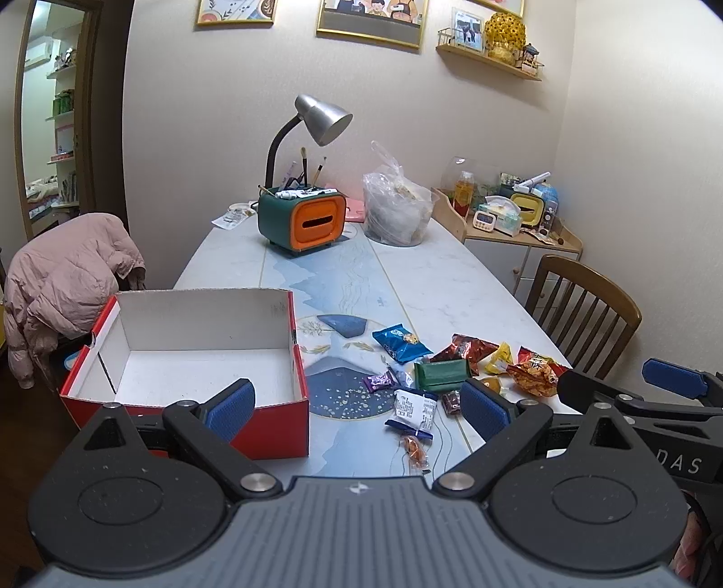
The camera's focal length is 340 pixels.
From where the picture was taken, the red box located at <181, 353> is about 475 millimeters away.
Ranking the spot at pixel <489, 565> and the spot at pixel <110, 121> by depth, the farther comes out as the spot at pixel <110, 121>.
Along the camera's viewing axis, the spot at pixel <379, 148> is 959 millimeters out.
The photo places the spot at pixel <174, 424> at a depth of 77 millimeters.
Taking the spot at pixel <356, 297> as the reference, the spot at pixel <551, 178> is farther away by 634 millimeters.
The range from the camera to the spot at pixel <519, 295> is 1226 millimeters.
